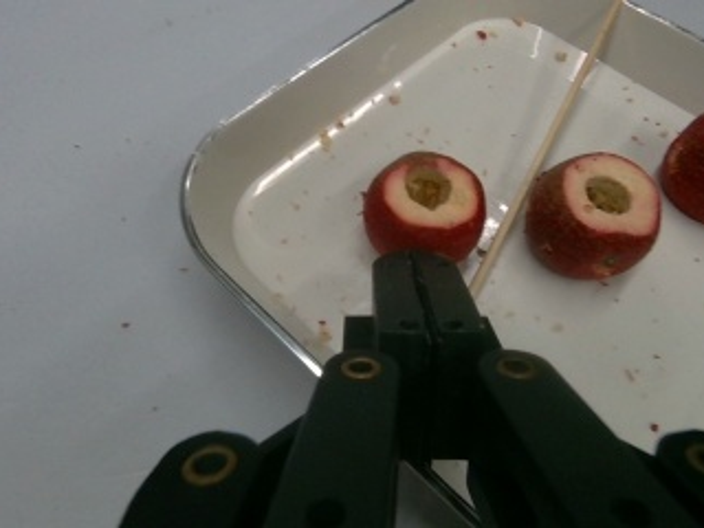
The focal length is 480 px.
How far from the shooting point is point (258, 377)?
0.358ft

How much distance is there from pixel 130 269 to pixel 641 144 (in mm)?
150

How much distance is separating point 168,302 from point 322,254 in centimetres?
3.9

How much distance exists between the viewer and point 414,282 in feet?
0.314

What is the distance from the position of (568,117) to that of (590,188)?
0.139 ft

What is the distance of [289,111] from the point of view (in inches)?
5.12

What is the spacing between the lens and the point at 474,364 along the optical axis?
7.4cm

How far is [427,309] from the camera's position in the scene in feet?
0.269

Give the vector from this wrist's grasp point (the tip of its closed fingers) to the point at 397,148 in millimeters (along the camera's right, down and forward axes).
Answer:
(2, -41, 25)

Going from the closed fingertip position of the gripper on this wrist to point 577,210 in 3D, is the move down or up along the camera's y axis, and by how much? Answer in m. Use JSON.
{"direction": "up", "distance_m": 0.019}

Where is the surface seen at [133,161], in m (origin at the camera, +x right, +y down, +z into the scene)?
(-0.062, -0.029, 0.137)

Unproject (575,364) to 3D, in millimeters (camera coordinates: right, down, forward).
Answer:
(52, 23, 110)

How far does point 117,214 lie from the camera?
128 mm

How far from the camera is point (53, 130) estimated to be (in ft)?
0.463

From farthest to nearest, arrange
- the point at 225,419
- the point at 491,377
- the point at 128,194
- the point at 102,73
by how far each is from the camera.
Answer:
the point at 102,73 > the point at 128,194 > the point at 225,419 > the point at 491,377

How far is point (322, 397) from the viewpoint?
0.064 metres

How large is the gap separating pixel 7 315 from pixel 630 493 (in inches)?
5.10

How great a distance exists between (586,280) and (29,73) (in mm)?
177

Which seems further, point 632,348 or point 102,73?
point 102,73

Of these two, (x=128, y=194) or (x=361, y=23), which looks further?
(x=361, y=23)

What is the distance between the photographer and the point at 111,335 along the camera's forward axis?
113mm

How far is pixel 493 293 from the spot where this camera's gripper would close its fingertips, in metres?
0.024

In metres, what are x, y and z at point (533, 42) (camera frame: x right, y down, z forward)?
(0.062, -0.076, 0.162)

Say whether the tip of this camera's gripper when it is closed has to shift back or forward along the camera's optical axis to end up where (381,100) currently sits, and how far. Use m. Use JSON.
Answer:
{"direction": "forward", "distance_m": 0.034}

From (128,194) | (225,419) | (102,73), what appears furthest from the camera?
(102,73)

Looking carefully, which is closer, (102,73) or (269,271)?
(269,271)

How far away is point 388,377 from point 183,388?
0.198 feet
